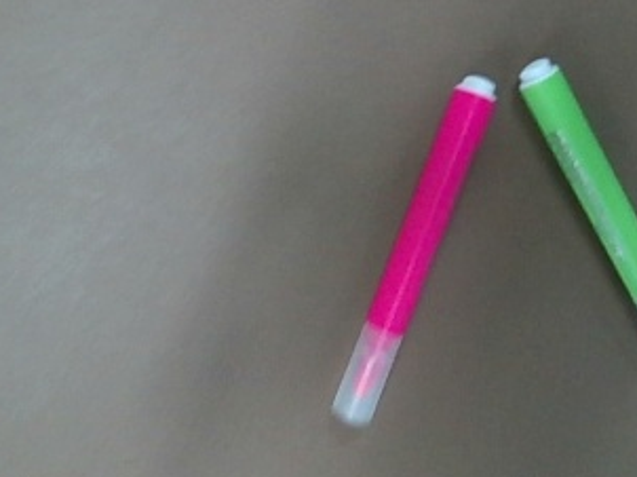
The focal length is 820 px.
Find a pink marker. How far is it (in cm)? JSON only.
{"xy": [471, 106], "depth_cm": 28.7}
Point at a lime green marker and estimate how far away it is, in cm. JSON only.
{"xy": [545, 89], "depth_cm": 29.3}
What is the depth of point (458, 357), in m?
0.31
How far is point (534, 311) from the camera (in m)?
0.31
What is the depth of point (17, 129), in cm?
28.9
